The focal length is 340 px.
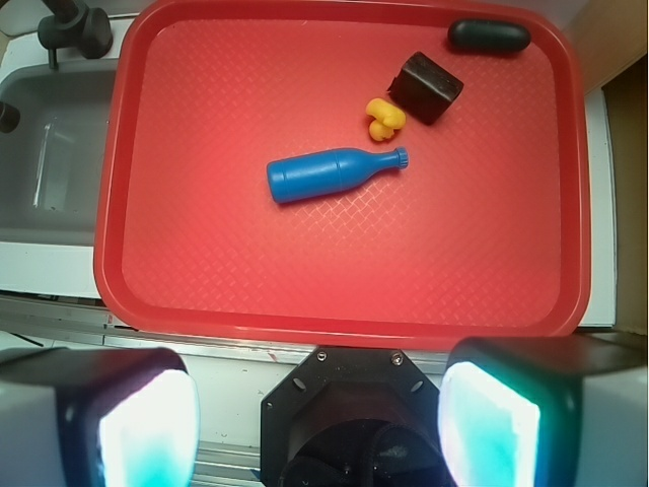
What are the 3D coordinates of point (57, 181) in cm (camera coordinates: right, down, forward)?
(-27.4, -7.4, 34.8)

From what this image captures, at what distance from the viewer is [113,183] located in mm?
307

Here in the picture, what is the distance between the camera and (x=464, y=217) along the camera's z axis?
308mm

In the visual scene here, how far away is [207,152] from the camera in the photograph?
0.32 meters

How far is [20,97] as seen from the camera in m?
0.36

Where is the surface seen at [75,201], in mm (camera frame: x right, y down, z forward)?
(-249, -50, 345)

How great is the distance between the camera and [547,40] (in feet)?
1.01

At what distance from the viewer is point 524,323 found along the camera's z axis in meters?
0.30

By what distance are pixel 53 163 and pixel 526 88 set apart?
1.663ft

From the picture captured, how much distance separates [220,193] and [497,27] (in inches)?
12.21

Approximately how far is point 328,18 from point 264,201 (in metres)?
0.20

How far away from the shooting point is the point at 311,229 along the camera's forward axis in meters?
0.31

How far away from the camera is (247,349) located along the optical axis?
1.019ft

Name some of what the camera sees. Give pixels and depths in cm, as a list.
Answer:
- dark pebble (488, 38): 30.3 cm
- tray (335, 274): 30.6 cm
- blue bottle (333, 172): 28.7 cm
- box (428, 87): 28.3 cm
- grey sink (50, 172): 34.9 cm
- yellow toy (384, 119): 30.0 cm

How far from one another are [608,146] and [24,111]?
64.4 cm
